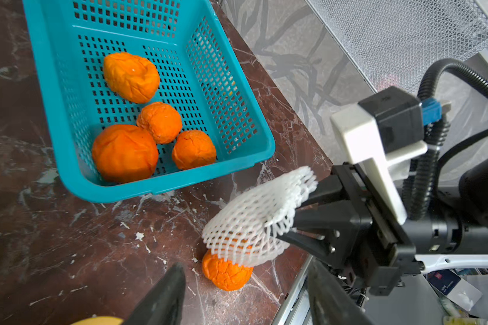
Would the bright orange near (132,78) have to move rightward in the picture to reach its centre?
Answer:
yes
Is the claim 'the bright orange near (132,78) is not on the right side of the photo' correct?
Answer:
yes
